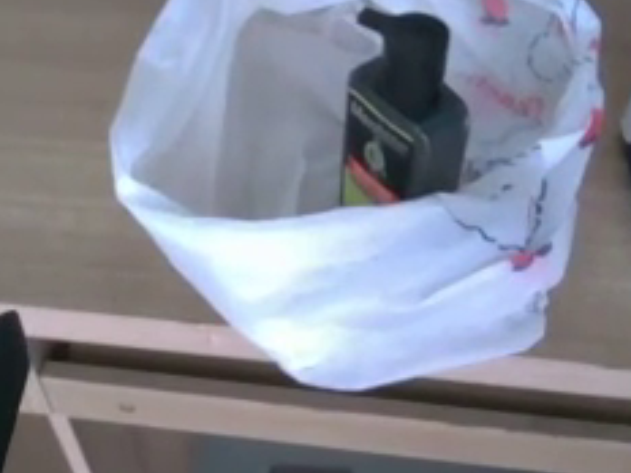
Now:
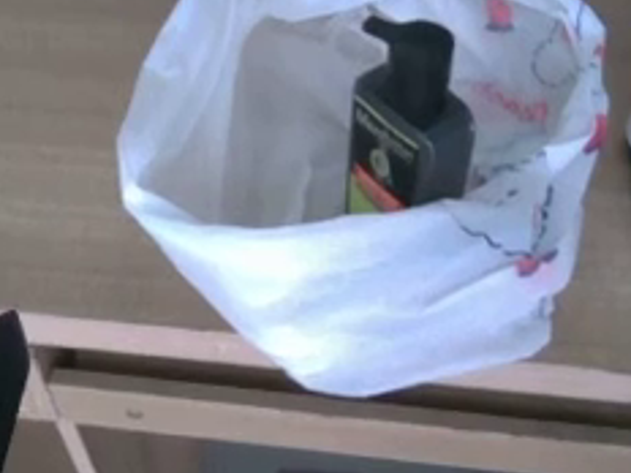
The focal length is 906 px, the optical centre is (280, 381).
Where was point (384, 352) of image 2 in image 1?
[379, 345]
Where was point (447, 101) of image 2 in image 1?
[442, 95]
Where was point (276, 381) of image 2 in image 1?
[269, 375]
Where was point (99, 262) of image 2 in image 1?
[92, 254]
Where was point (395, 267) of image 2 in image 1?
[390, 260]
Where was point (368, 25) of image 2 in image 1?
[363, 17]
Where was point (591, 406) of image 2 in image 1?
[585, 401]
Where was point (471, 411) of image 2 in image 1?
[465, 406]
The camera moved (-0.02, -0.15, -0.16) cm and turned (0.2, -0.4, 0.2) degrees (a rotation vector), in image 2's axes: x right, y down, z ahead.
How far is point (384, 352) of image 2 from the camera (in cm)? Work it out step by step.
Match in image 1: (379, 345)
Lens distortion: small
Corrected for the turn = (379, 345) rotated by (-0.2, 0.4, -0.2) degrees = (385, 348)
Shift in y = 348 - 352 = -4 px, too small to triangulate
Depth ≈ 43.7 cm
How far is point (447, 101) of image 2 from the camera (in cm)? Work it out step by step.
Match in image 1: (442, 95)
Lens distortion: small
Corrected for the turn = (442, 95) rotated by (-0.2, 0.4, -0.2) degrees = (447, 98)
Shift in y = 98 - 101 = -3 px, too small to triangulate
Depth ≈ 44.9 cm
